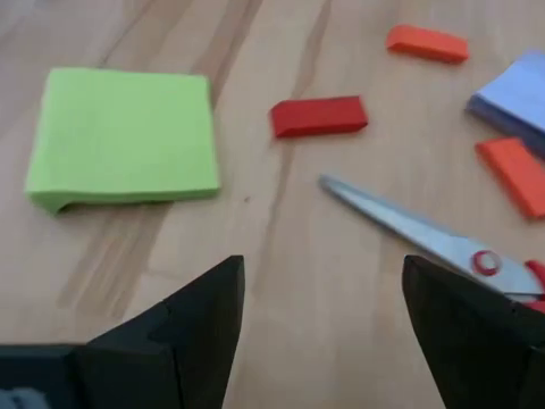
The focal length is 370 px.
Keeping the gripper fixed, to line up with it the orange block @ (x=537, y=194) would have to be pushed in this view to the left.
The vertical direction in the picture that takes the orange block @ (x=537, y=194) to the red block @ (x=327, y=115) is up.
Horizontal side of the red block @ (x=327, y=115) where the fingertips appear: left
